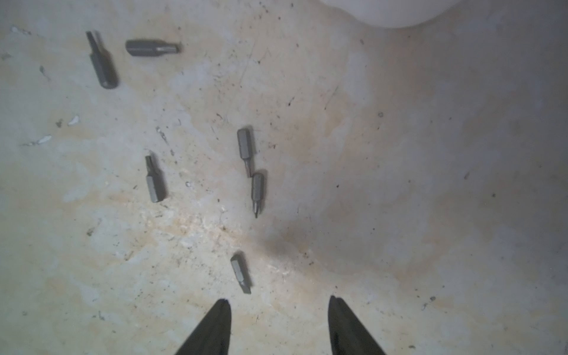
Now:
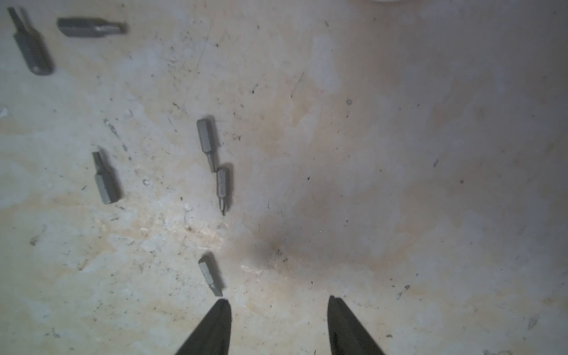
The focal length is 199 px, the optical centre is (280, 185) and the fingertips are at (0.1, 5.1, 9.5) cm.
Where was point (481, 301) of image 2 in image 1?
[512, 320]
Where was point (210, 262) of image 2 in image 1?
[240, 261]
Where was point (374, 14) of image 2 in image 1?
[409, 32]
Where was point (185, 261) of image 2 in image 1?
[218, 259]
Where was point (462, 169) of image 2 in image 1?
[494, 183]
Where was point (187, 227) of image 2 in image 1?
[221, 227]
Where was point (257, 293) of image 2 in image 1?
[282, 294]
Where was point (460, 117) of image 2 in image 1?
[493, 131]
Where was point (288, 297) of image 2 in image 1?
[312, 299]
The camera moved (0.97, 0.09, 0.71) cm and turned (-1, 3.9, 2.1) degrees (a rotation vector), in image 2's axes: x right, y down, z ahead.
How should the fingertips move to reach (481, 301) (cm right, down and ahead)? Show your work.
In image 1: (512, 320)
Lens distortion: small
Corrected for the turn = (512, 320) rotated by (1, -3.9, -2.1) degrees = (484, 298)
Disparity in x = 484 - 481 = 3 px, too small to triangulate
Depth ≈ 13.6 cm
Right of the camera ≈ 13.8 cm
Down from the camera ≈ 7.4 cm
From the fingertips = (right, down, depth) - fingertips = (13.8, 7.4, 13.6) - (0.1, 5.1, 9.5) = (13.7, 2.3, 4.1) cm
Between the fingers? no
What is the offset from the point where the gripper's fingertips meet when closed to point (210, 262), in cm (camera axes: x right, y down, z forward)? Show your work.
In image 1: (240, 261)
Lens distortion: small
Corrected for the turn = (240, 261) rotated by (1, -3.9, -2.1) degrees = (229, 260)
Disparity in x = 229 - 210 = 19 px
Pixels from centre = 229 - 280 = -51 px
Depth = (focal length × move right - pixels from centre × move ahead) / disparity = (199 × 0.97 - (-51) × 0.71) / 19 = (193.03 - (-36.21)) / 19 = 229.24 / 19 = 12.1 cm
Right of the camera ≈ -4.3 cm
Down from the camera ≈ 4.4 cm
From the fingertips = (right, down, depth) - fingertips = (-4.3, 4.4, 12.1) - (0.1, 5.1, 9.5) = (-4.4, -0.7, 2.6) cm
Between the fingers? no
